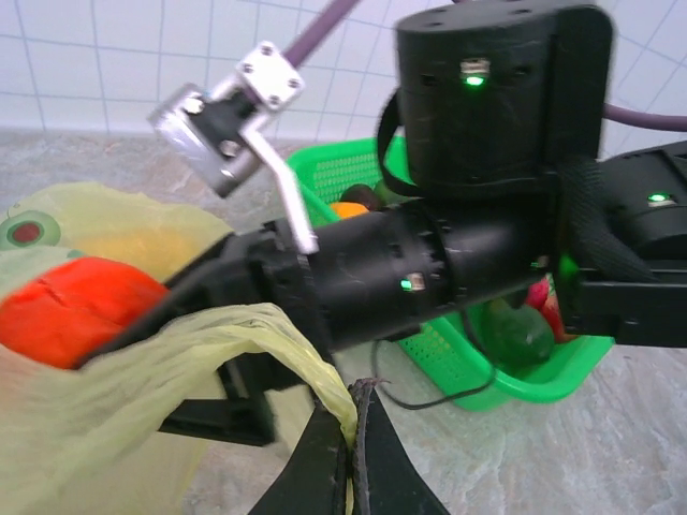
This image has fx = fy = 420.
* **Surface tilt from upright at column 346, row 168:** 14 degrees
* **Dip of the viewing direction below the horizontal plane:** 40 degrees
